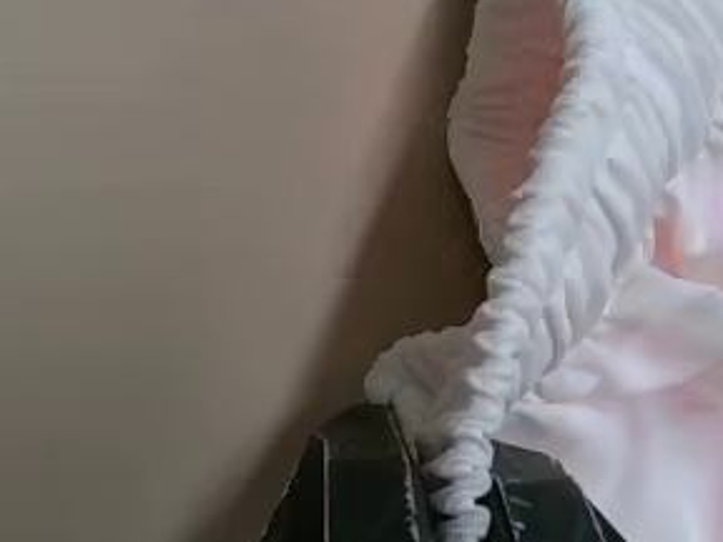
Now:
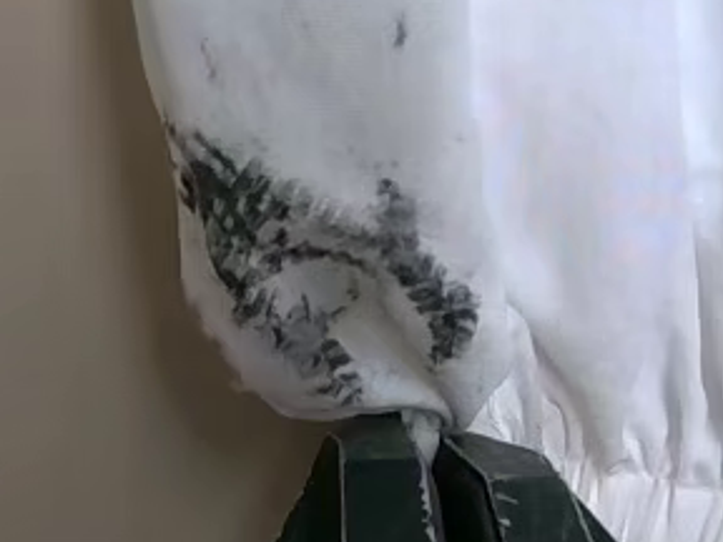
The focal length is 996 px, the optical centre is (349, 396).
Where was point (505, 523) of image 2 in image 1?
on the gripper
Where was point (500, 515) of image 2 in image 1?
on the gripper
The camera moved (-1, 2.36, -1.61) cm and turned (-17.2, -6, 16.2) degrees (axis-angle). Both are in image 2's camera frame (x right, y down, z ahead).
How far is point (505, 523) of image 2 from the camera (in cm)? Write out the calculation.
Same point in image 1: it moves with the camera, so can't triangulate
Depth ≈ 7.0 cm
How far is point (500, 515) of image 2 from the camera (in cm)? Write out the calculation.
Same point in image 1: it moves with the camera, so can't triangulate
Depth ≈ 7.1 cm
